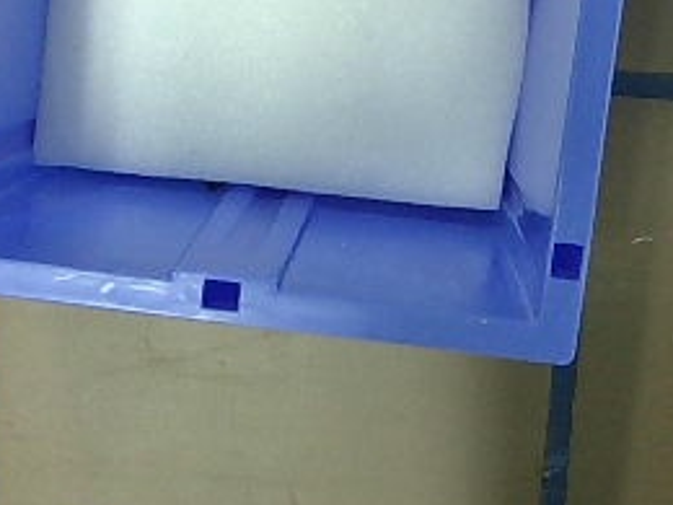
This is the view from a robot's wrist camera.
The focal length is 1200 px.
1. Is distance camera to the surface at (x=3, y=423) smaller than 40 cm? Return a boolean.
False
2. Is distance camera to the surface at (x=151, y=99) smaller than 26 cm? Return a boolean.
False
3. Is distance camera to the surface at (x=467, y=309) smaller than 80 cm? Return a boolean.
True
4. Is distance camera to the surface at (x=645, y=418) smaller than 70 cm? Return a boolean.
True
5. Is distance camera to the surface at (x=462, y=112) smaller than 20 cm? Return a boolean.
False
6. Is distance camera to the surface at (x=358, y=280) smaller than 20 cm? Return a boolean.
False
